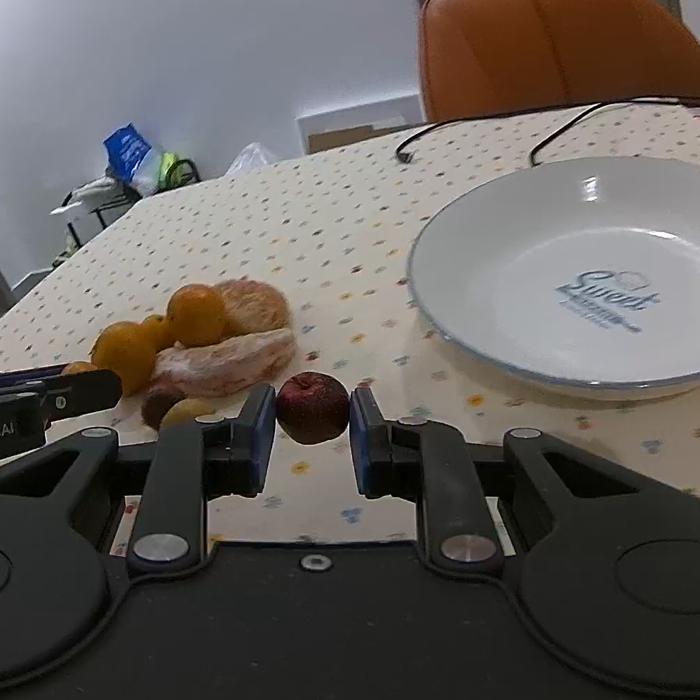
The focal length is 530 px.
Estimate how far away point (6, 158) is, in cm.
233.8
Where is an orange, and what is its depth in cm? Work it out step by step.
Pixel: (197, 316)
Endpoints: (167, 315), (225, 315)
Size in the image = 225 - 167 = 58 px
True size ≈ 3.6 cm
Depth = focal length * true size / size in the image = 530 * 3.6 / 58 = 32.9 cm
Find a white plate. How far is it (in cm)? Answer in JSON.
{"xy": [607, 275], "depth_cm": 25.3}
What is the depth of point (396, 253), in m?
0.348
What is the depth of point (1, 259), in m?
2.577
